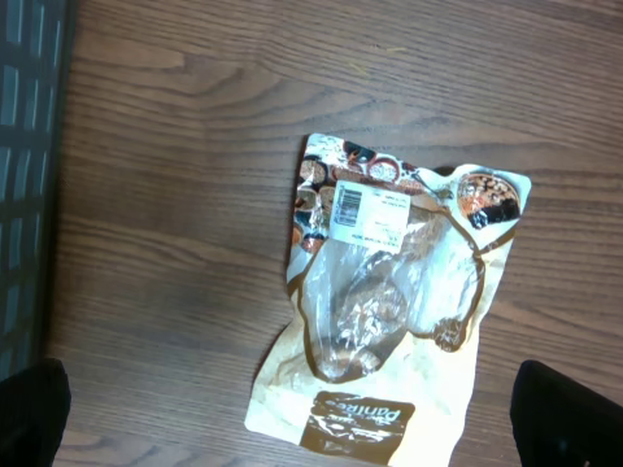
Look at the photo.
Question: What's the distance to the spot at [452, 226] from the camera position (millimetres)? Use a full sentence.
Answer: Measured from the camera, the spot at [452, 226] is 298 mm away.

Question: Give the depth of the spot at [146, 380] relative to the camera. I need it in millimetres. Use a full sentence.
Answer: From the viewpoint of this photo, the spot at [146, 380] is 306 mm away.

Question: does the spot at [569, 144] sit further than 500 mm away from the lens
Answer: nope

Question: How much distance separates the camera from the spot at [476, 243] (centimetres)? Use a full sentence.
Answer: Looking through the camera, the spot at [476, 243] is about 30.5 cm away.

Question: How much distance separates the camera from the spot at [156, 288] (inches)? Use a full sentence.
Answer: In this image, the depth of the spot at [156, 288] is roughly 11.7 in.

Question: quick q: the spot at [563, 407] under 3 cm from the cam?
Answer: nope

